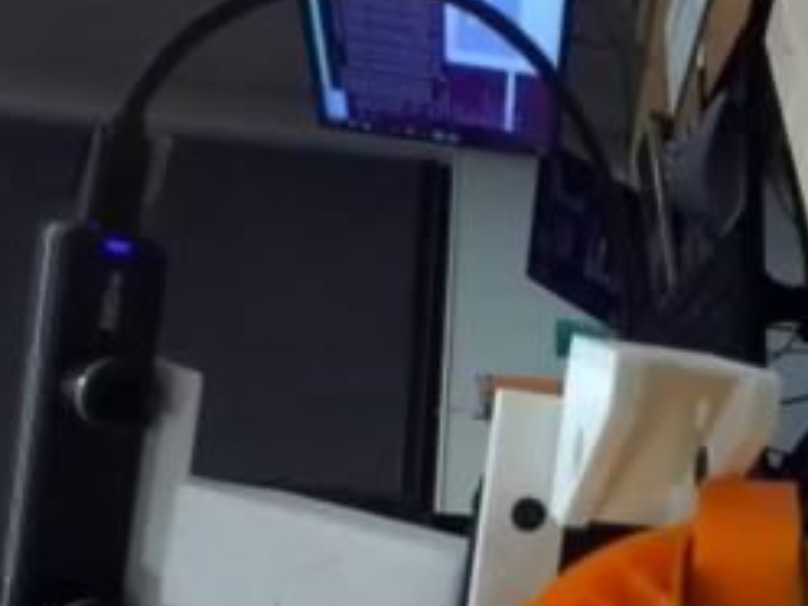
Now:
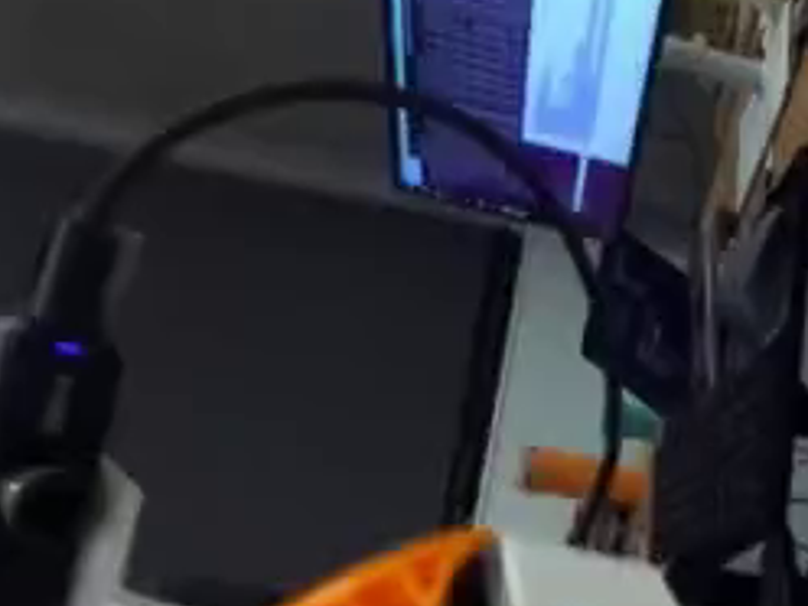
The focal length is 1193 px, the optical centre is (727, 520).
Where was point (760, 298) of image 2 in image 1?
[715, 184]
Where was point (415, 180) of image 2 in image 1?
[341, 115]
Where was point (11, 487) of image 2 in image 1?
[78, 381]
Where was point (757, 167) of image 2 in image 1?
[688, 67]
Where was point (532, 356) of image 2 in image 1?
[474, 287]
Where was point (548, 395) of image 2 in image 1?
[496, 325]
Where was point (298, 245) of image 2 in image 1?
[222, 196]
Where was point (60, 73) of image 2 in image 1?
out of view
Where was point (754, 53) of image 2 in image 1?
out of view
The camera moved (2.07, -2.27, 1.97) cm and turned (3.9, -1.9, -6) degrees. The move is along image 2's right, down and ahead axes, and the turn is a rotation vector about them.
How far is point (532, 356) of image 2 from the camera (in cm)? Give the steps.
In image 1: (474, 287)
Lens distortion: small
With the camera's turn undone = (474, 287) rotated by (-3.9, 1.9, 6) degrees = (539, 349)
Parallax in x = 539 - 532 = 7 px, too small to triangulate
Depth ~ 291.6 cm
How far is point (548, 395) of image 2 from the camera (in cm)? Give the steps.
In image 1: (496, 325)
Lens distortion: small
With the camera's turn undone = (496, 325) rotated by (-3.9, 1.9, 6) degrees = (556, 388)
Parallax in x = 556 - 548 = 8 px, too small to triangulate
Depth ~ 286.3 cm
